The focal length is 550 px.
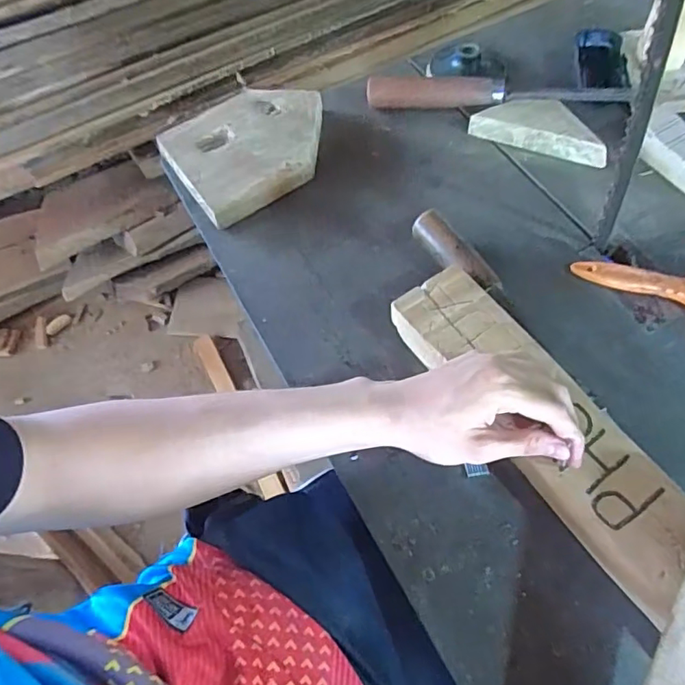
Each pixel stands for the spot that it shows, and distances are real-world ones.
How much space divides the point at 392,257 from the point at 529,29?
38.0cm

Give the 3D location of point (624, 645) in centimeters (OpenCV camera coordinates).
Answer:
(19.0, 20.4, 34.2)

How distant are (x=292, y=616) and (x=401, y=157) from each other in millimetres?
468

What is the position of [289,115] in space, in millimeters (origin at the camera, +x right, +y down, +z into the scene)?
(-56, -245, 626)

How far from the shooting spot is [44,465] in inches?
14.05

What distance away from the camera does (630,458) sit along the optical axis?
37.5cm

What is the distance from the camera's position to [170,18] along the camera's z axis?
1335mm

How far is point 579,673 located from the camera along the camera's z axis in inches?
13.31

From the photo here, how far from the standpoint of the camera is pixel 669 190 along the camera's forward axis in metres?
0.550

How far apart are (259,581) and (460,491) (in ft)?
0.535

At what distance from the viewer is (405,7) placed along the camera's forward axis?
143.6 cm

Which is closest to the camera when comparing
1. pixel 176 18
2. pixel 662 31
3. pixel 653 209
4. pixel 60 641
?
pixel 60 641

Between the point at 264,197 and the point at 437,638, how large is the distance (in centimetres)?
43.8

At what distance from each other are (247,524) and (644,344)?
1.181 ft

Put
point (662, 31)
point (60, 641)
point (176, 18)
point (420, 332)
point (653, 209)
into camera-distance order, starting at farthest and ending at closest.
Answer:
point (176, 18), point (653, 209), point (420, 332), point (662, 31), point (60, 641)

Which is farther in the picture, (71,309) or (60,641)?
(71,309)

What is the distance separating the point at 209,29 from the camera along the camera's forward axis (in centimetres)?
136.9

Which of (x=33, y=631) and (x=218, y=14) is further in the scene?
(x=218, y=14)

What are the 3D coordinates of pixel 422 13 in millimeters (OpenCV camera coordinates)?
(208, -824, 1446)

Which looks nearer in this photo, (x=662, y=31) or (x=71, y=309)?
(x=662, y=31)

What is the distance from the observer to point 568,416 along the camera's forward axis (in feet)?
1.152

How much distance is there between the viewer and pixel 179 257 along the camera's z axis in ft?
4.517

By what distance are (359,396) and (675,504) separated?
9.12 inches
